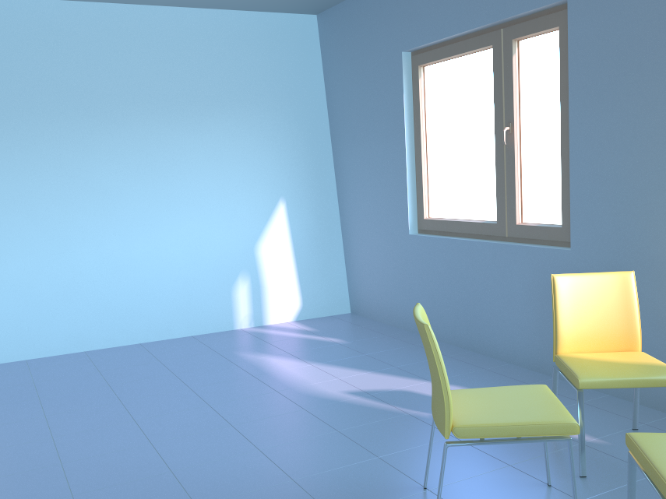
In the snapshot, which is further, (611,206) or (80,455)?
(611,206)

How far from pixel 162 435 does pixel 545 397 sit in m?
1.78

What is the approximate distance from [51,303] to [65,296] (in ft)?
0.35

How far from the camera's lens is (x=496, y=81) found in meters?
4.06

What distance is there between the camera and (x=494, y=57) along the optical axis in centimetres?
405

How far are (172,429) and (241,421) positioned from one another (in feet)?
1.08

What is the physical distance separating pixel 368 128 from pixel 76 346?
2669 mm

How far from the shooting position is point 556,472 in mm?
2656

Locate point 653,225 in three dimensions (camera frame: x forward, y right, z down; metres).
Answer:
(3.17, 1.45, -0.11)

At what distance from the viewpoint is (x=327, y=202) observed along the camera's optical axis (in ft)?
18.9

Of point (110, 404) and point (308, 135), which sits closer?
point (110, 404)

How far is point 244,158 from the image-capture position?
17.8 ft

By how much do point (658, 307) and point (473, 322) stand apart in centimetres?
135

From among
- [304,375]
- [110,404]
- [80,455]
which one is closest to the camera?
[80,455]

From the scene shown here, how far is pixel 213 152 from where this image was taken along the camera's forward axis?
5.32m

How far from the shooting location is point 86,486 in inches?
107

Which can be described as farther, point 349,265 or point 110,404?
point 349,265

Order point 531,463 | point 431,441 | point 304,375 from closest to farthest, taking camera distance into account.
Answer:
point 431,441
point 531,463
point 304,375

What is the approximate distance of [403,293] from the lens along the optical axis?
505 centimetres

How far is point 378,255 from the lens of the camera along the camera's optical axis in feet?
17.4

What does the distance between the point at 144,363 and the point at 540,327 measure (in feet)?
8.21

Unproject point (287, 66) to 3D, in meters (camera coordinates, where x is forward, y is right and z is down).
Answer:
(5.66, -0.37, -1.50)

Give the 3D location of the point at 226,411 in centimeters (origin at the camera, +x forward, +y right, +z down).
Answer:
(351, -54, 83)
